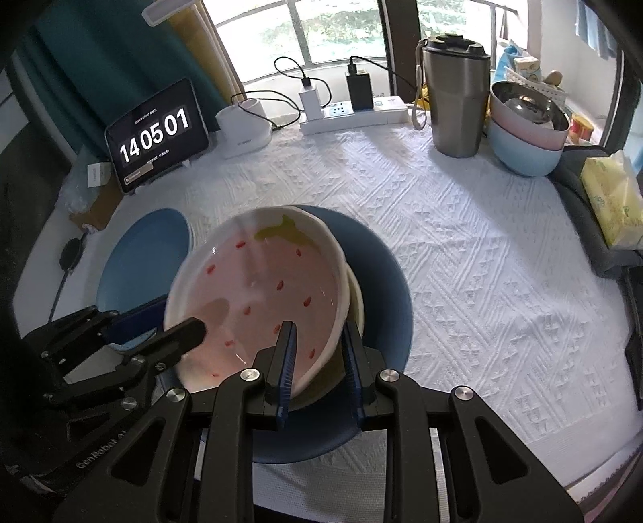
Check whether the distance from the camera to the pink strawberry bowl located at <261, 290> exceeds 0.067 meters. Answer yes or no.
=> yes
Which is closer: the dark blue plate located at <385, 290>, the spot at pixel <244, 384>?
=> the spot at pixel <244, 384>
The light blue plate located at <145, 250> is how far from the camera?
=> 0.292 meters
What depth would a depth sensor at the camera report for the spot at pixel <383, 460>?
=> 0.136 meters
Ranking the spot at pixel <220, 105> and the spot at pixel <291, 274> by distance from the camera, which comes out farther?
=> the spot at pixel <220, 105>
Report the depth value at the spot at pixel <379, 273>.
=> 0.137 meters
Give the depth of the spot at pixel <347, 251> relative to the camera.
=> 0.153 meters
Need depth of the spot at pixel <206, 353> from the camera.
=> 0.137 meters
